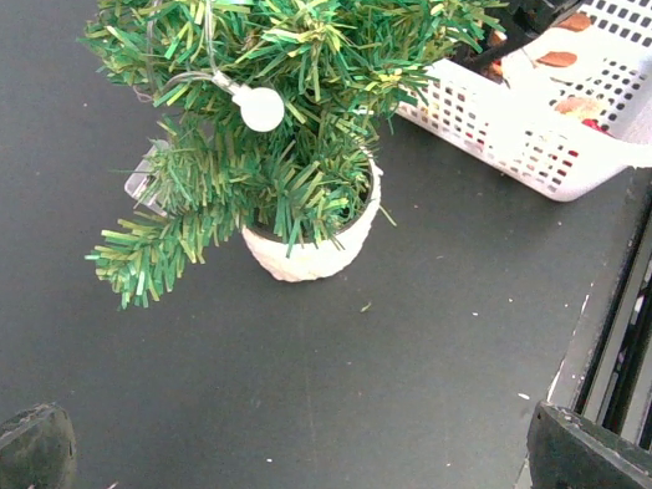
Q: Verify: the surface at [444, 122] has smaller depth from the camera than the surface at [490, 402].
A: No
Q: How much more depth does the surface at [436, 107] have than the surface at [339, 132] (cm)? Roughly is fine.
A: 17 centimetres
Q: Depth to the surface at [478, 264], please. Answer in cm. Roughly is fine.
A: 37 centimetres
